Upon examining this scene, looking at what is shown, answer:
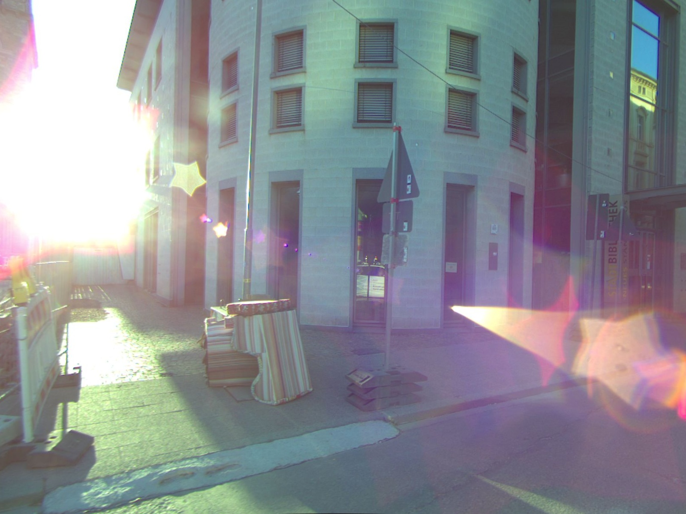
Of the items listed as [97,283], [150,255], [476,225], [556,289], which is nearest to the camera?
[476,225]

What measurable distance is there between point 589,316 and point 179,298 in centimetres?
1162

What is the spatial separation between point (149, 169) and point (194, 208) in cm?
334

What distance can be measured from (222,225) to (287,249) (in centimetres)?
1539

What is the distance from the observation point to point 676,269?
1397 cm

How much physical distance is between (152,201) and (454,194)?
11685mm

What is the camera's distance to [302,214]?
9015mm

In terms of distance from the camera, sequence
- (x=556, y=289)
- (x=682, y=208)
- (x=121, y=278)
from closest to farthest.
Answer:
(x=556, y=289)
(x=682, y=208)
(x=121, y=278)

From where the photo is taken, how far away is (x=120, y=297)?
49.8 ft

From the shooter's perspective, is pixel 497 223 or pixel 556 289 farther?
pixel 556 289

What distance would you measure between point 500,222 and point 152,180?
13.2 meters

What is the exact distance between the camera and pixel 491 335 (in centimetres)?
847

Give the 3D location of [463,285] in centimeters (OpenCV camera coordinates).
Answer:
(268, 60, 947)

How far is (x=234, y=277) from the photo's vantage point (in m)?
9.96

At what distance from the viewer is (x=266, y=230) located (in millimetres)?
9393

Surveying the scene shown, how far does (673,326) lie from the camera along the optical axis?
10.6 metres

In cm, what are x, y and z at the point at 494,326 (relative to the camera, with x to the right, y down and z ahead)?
(341, 150, 958)

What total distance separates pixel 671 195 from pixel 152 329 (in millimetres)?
14479

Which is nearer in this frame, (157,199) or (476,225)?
(476,225)

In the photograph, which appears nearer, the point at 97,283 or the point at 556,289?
the point at 556,289

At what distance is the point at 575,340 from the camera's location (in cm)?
832

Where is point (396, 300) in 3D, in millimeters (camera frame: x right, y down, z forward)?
(1112, 864, 8827)

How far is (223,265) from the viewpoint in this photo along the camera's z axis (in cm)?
1075
